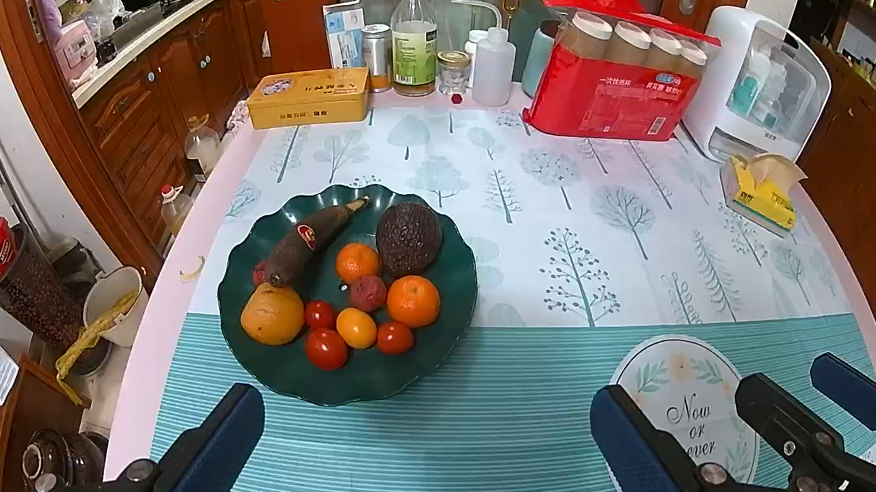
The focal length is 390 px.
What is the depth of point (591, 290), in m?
0.38
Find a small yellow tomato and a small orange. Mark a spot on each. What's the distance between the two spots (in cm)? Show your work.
Small yellow tomato: pixel (357, 328), depth ≈ 31.1 cm
Small orange: pixel (357, 261), depth ≈ 33.8 cm
Gap in the image plane ≈ 5.5 cm
Depth gap = 33.8 - 31.1 = 2.7 cm
Straight-line distance = √(gap in the image plane² + depth gap²) = √(5.5² + 2.7²) = 6.1 cm
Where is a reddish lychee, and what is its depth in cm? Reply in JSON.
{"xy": [368, 292], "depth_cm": 32.0}
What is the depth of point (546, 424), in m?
0.30
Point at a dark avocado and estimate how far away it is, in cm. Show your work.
Position in the image: (409, 238)
Edges: (376, 245), (442, 229)
Apparent size = √((442 - 376)² + (245 - 229)²) = 68 px
Real size ≈ 6.2 cm
Distance = focal length × real size / apparent size = 390 × 6.2 / 68 = 35.6 cm
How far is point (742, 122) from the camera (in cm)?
44.9
